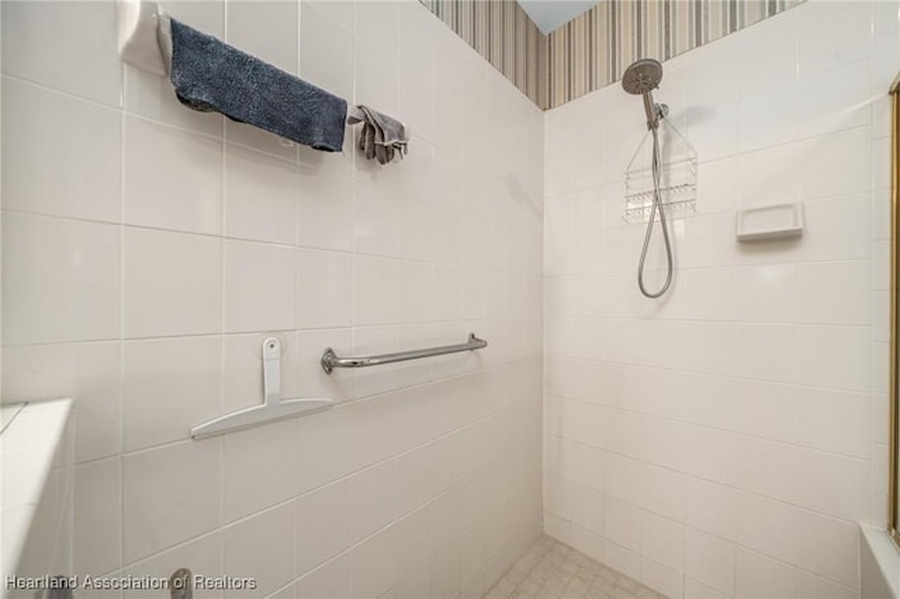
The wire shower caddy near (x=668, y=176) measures 0.8ft across.
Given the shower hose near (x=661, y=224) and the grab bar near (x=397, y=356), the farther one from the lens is the shower hose.
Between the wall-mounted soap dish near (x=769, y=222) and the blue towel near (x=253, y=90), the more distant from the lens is the wall-mounted soap dish.
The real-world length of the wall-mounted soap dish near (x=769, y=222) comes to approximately 0.6ft.
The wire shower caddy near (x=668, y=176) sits 4.7ft from the camera.
